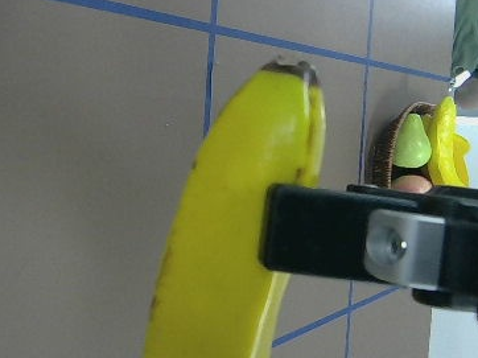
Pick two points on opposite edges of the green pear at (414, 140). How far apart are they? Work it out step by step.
Actual size ≈ 8.6 cm
Opposite edges: (411, 167), (418, 116)
Size in pixels = sqrt((418 - 411)^2 + (167 - 116)^2) = 51 px
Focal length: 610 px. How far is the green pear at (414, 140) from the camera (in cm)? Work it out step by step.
Depth = focal length * actual size / size in pixels = 610 * 8.6 / 51 = 102.9 cm
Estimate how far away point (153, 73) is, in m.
0.612
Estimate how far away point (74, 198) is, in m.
0.548
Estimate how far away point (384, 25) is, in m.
1.010
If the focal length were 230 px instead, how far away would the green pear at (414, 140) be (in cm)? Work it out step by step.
Depth = focal length * actual size / size in pixels = 230 * 8.6 / 51 = 38.8 cm
